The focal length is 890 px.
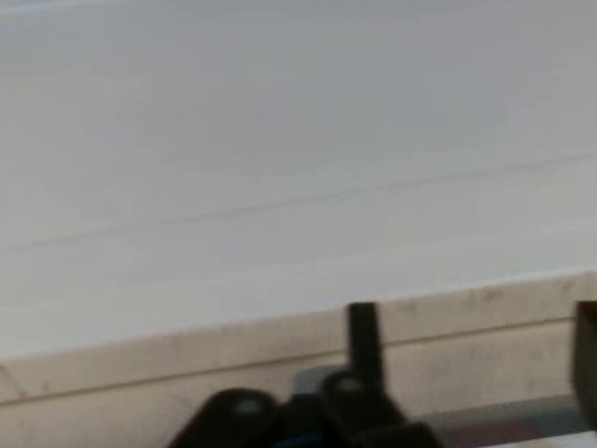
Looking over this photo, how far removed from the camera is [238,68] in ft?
1.25

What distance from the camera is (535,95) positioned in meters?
0.33

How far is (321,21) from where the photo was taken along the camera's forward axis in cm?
41.5

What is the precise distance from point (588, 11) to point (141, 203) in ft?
0.72

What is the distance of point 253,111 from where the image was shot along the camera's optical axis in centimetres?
34.8

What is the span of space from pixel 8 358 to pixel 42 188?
3.42 inches

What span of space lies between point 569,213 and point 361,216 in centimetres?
6.3

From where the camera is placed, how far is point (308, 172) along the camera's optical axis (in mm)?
306

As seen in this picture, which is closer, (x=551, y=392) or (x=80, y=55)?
(x=551, y=392)

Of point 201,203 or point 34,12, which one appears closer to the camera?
point 201,203

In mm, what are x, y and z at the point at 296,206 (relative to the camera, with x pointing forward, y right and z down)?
(289, -1, -6)

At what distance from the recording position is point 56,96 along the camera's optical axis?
0.38m

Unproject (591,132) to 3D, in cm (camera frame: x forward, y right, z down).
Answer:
(30.6, 10.1, -3.2)

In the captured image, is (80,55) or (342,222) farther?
(80,55)

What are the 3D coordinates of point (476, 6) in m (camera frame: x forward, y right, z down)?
(0.410, 0.082, -0.101)

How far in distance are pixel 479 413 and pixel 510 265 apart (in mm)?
49

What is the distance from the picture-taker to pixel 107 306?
0.26 metres

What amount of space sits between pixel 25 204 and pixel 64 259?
39 millimetres

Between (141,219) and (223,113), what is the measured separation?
73mm

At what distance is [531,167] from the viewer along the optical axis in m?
0.29

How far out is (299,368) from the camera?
0.26 metres
